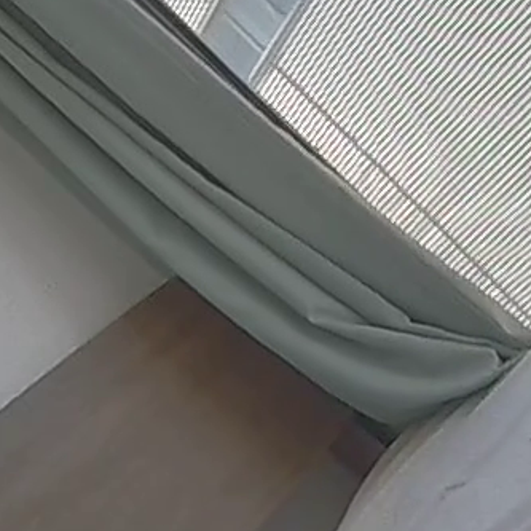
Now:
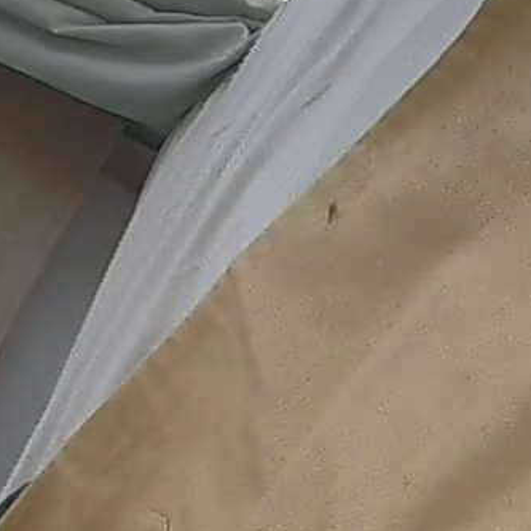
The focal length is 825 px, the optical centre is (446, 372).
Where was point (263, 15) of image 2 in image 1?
[517, 346]
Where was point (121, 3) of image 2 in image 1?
[378, 305]
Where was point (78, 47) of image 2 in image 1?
[329, 339]
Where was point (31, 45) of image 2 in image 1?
[283, 325]
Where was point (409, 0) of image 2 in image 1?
out of view
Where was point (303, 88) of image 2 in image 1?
out of view
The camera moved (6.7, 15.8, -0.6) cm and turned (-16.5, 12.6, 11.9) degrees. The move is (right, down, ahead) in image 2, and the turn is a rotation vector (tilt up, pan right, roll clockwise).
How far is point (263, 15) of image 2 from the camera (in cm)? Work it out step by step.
Same point in image 1: (517, 346)
Lens distortion: too large to triangulate
Depth by eye ≈ 119.6 cm
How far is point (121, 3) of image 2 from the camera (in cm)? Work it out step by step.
Same point in image 1: (378, 305)
Lens distortion: too large to triangulate
Depth by eye ≈ 112.9 cm
